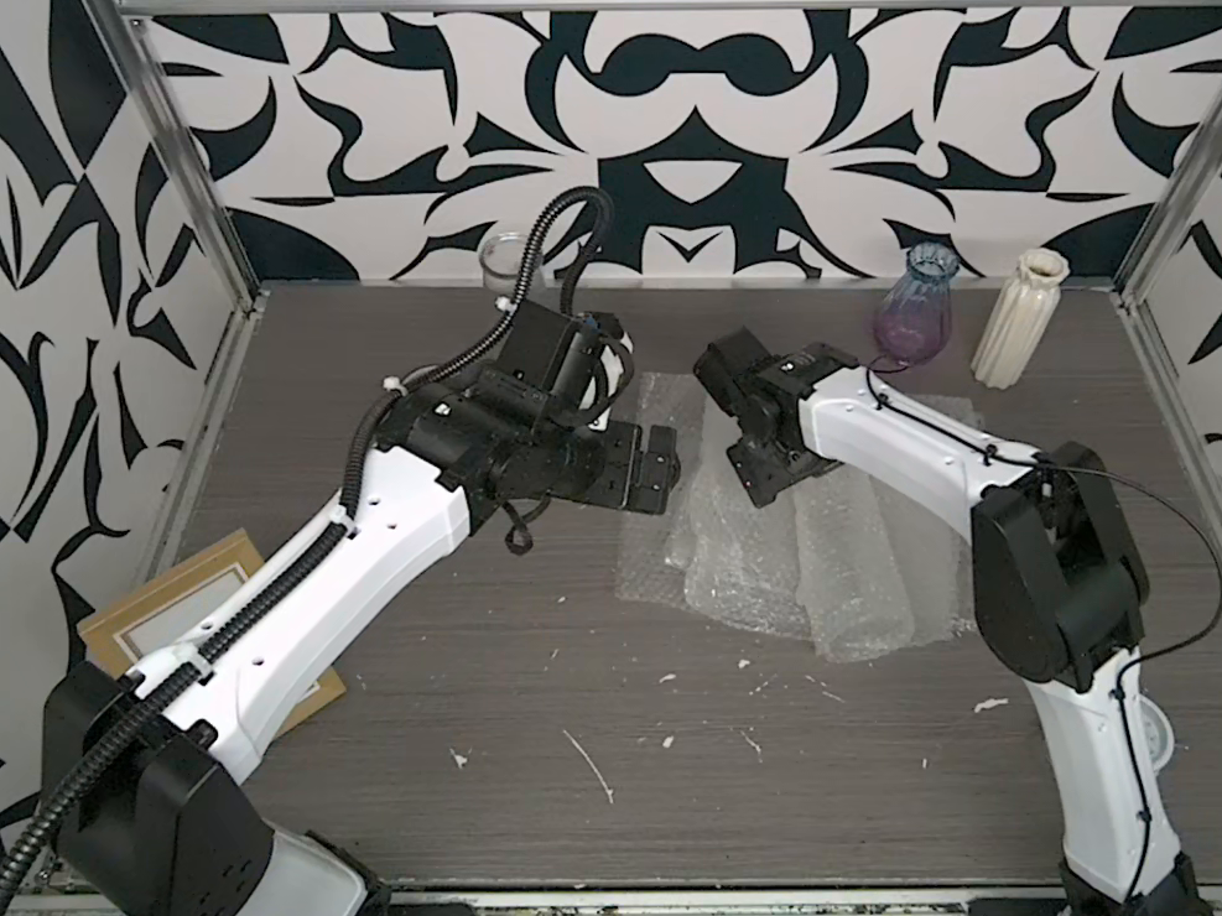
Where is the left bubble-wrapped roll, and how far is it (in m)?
(845, 593), 0.865 m
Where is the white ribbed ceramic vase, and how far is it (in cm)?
(1027, 307), 101.8 cm
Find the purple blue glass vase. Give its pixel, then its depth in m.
(919, 307), 1.073 m
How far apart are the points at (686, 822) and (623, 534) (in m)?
0.29
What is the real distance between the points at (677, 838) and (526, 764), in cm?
15.0
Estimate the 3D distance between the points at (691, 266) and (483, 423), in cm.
73.8
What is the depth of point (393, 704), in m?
0.88
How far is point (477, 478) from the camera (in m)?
0.53
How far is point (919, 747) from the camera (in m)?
0.87
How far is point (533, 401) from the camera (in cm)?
59.3
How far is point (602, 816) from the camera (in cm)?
83.0
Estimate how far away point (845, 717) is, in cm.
88.1
